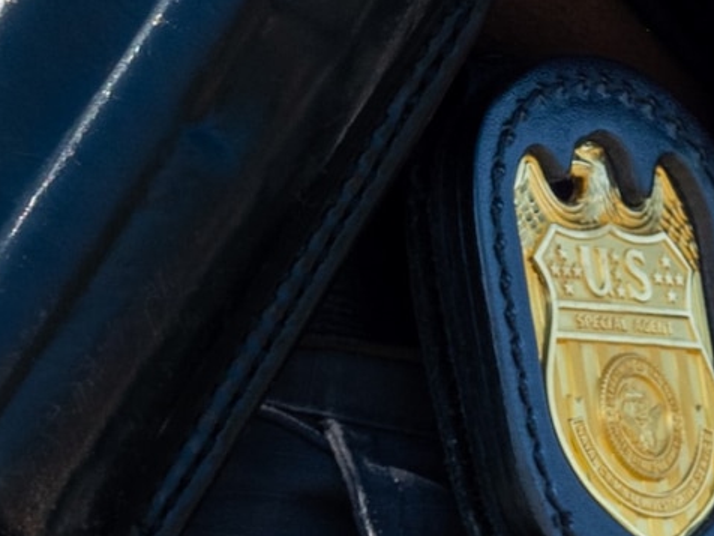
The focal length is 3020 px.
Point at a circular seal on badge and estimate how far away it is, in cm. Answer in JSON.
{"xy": [641, 416], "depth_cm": 51.9}
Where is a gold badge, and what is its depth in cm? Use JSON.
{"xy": [624, 347], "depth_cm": 52.1}
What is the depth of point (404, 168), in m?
0.518
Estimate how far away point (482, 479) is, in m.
0.503
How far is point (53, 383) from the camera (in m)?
0.480
